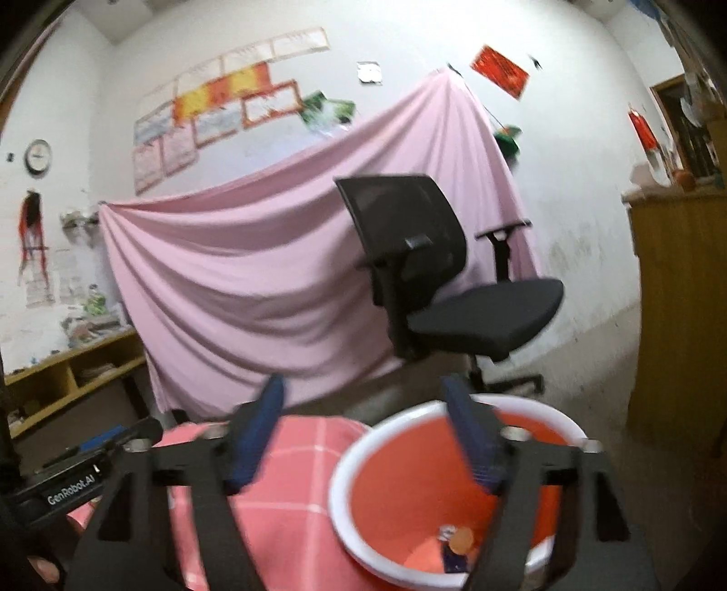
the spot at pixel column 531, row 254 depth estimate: 1003 millimeters
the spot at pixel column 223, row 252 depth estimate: 1026 millimeters
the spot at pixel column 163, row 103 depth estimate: 930 millimeters
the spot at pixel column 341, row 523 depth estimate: 194 millimeters
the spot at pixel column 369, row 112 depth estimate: 1027 millimeters
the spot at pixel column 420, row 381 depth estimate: 1184 millimeters
